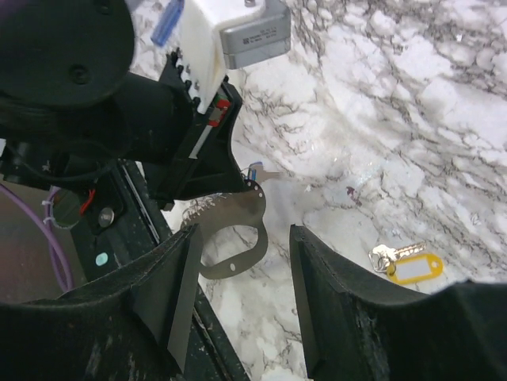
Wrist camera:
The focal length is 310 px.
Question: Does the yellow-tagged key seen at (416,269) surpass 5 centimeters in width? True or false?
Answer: false

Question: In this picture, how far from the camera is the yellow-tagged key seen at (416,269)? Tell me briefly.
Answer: In camera coordinates, the yellow-tagged key seen at (416,269) has a depth of 11.3 inches.

